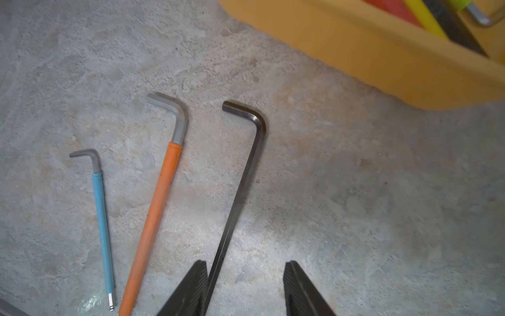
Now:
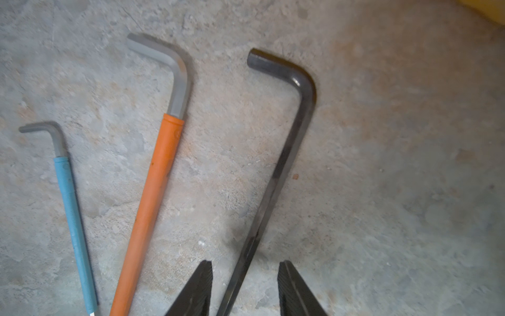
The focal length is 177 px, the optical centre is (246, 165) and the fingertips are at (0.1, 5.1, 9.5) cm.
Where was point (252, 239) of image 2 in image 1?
[229, 228]
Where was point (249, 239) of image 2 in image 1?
[226, 229]
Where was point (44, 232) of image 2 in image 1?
[78, 230]
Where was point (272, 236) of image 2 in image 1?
[244, 224]
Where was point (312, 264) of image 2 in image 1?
[273, 244]
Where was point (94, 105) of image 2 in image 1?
[122, 138]
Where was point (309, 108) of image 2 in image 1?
[261, 136]
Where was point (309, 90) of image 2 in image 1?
[261, 125]
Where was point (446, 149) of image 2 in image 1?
[353, 159]
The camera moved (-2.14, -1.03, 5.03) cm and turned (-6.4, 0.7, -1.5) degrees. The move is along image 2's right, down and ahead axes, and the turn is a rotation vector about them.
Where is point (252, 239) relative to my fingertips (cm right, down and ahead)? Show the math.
Match in image 1: (229, 228)
Lens distortion: small
Without the rotation = (229, 228) rotated by (6.4, -0.7, 1.5) degrees = (226, 206)
Disparity in y = 206 - 239 = -33 px
Pixels from centre = 206 - 165 = 41 px
Depth = (focal length * move down - pixels from centre * move ahead) / disparity = (177 * (-1.03) - 41 * 5.03) / (-33) = (-182.31 - 206.23) / (-33) = -388.54 / (-33) = 11.8 cm
Right of the camera: about 0.4 cm
Down from the camera: about 4.6 cm
Offset = (right, down, depth) - fingertips = (0.4, 4.6, 11.8) - (0.1, 5.1, 9.5) = (0.3, -0.5, 2.3) cm
Is that point where the fingertips would close? no
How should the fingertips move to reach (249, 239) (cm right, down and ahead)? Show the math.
Match in image 1: (226, 229)
Lens distortion: small
Without the rotation = (226, 229) rotated by (6.4, -0.7, 1.5) degrees = (223, 207)
Disparity in y = 207 - 239 = -32 px
Pixels from centre = 207 - 165 = 42 px
Depth = (focal length * move down - pixels from centre * move ahead) / disparity = (177 * (-1.03) - 42 * 5.03) / (-32) = (-182.31 - 211.26) / (-32) = -393.57 / (-32) = 12.3 cm
Right of the camera: about 0.2 cm
Down from the camera: about 4.8 cm
Offset = (right, down, depth) - fingertips = (0.2, 4.8, 12.3) - (0.1, 5.1, 9.5) = (0.1, -0.3, 2.8) cm
Is that point where the fingertips would close? no
